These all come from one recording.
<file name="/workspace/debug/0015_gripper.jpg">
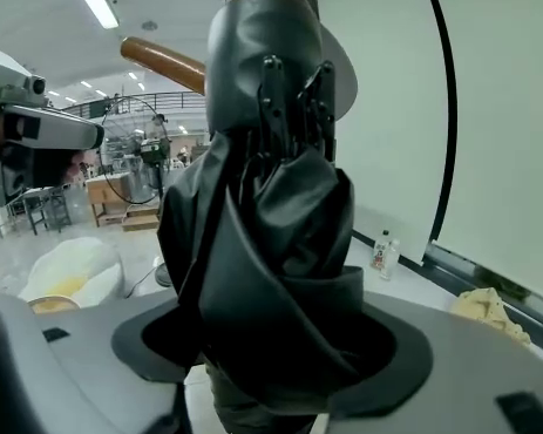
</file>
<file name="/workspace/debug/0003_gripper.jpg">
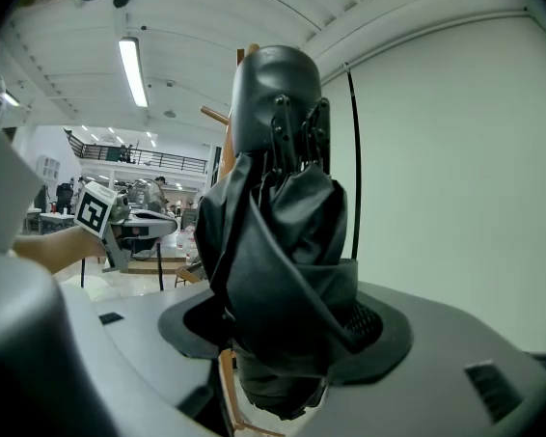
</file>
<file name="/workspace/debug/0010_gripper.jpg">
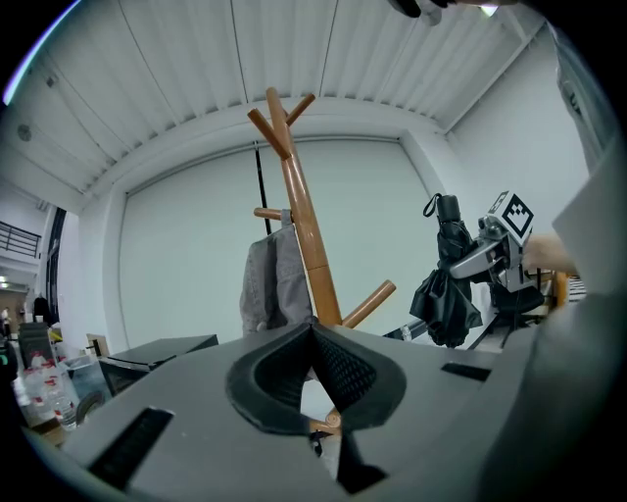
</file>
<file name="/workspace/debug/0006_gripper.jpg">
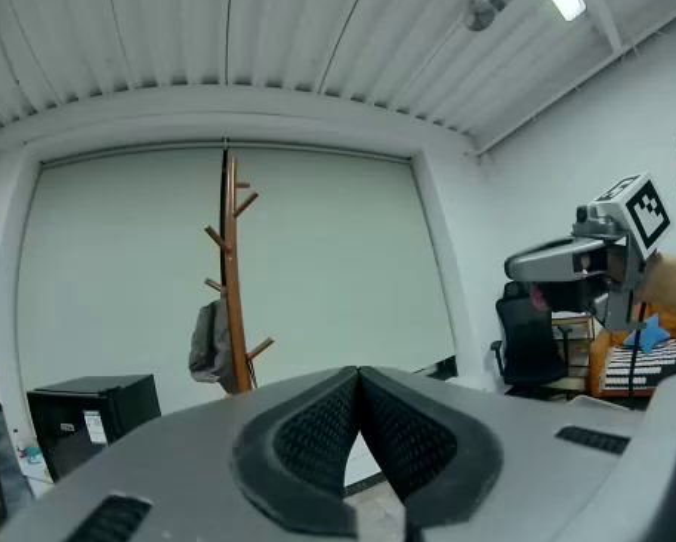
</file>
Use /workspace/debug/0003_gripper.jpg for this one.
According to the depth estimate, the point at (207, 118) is 2424 mm from the camera.
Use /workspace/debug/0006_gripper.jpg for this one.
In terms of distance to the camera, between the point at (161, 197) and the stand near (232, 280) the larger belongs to the point at (161, 197).
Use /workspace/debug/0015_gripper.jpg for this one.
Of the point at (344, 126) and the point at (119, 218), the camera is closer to the point at (344, 126).
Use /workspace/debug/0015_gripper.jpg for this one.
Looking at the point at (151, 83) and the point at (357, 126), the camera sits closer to the point at (357, 126).
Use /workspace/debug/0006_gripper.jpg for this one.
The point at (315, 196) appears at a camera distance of 1615 mm.
